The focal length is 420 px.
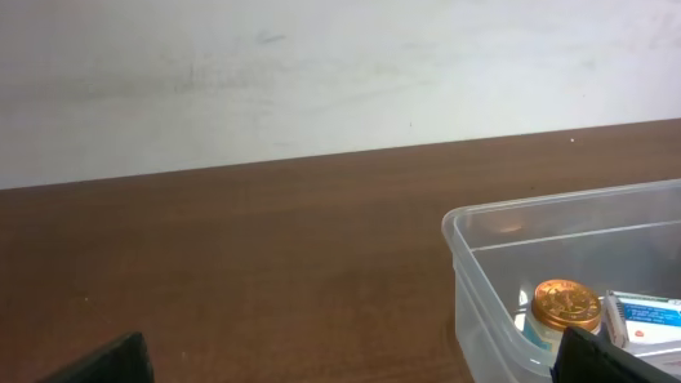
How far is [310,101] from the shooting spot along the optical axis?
0.593 metres

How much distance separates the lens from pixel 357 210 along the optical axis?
48.2cm

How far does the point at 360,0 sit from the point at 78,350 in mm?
485

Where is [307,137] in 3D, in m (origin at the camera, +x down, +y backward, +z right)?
(-0.079, -0.617, -0.047)

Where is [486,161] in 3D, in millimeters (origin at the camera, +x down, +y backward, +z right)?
(-41, -566, 201)

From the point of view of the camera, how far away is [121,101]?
57.6cm

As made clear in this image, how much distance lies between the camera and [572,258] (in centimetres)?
30.3

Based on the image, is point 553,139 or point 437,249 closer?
point 437,249

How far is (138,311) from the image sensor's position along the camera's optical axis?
366 millimetres

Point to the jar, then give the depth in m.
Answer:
(564, 307), 0.251 m

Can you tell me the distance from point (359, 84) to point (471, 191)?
0.715ft

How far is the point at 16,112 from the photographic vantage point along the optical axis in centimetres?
57.2

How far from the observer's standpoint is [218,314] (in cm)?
35.4

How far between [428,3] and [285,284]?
406 mm

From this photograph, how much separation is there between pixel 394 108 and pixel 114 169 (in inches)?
16.30

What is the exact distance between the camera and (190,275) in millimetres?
405

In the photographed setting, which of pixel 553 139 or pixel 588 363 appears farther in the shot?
pixel 553 139
